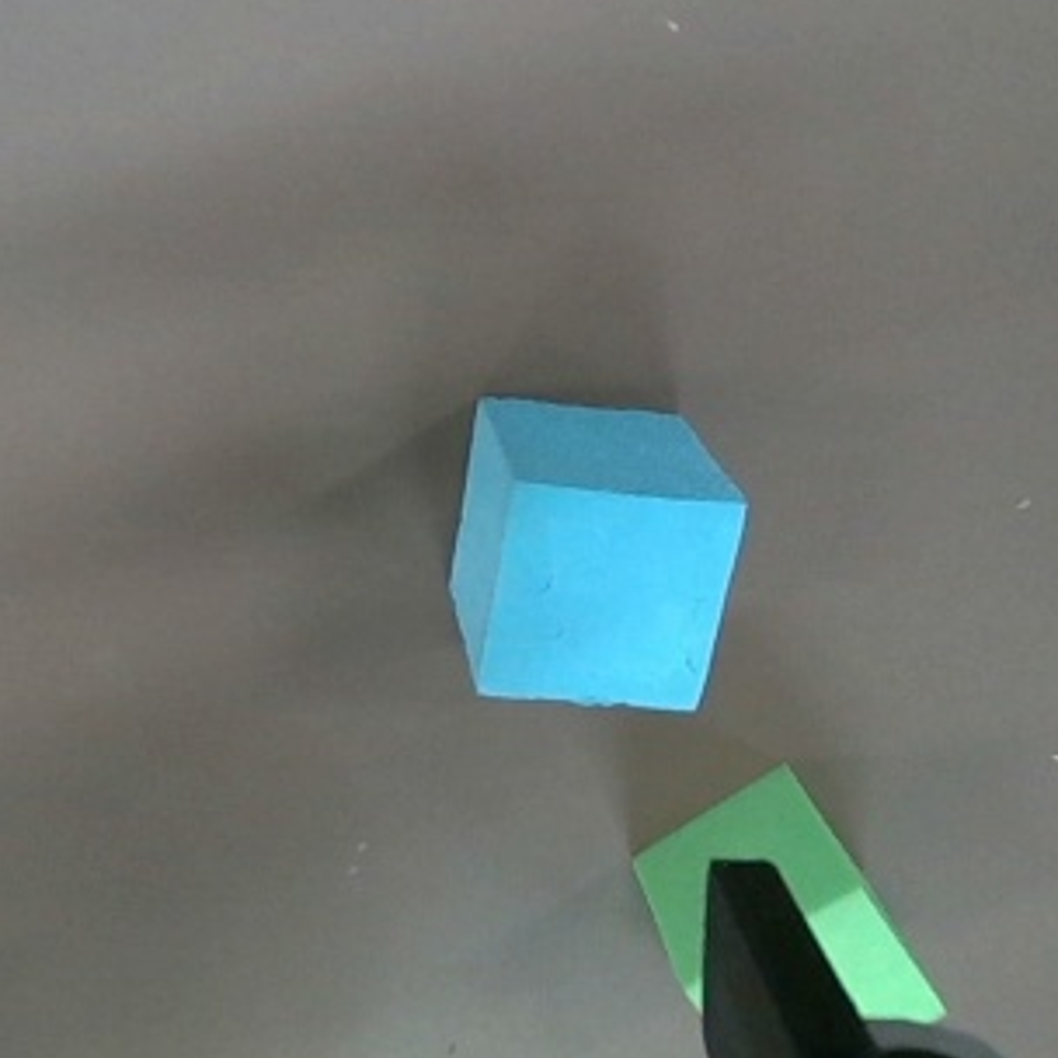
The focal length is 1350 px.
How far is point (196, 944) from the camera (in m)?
0.434
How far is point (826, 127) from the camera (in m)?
0.364
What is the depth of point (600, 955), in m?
0.454
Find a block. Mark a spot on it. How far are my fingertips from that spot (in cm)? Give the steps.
Where the fingertips would meet: pixel (316, 890), depth ~ 16.4 cm
Block: pixel (603, 523), depth ~ 33.4 cm
Ahead = object depth - fingertip depth = 33.4 - 16.4 = 17.0 cm
Right of the fingertips ~ 6.1 cm
Down from the fingertips ~ -2.7 cm
Straight-line distance = sqrt(ahead**2 + right**2 + down**2) = sqrt(17.0**2 + 6.1**2 + (-2.7)**2) = 18.3 cm
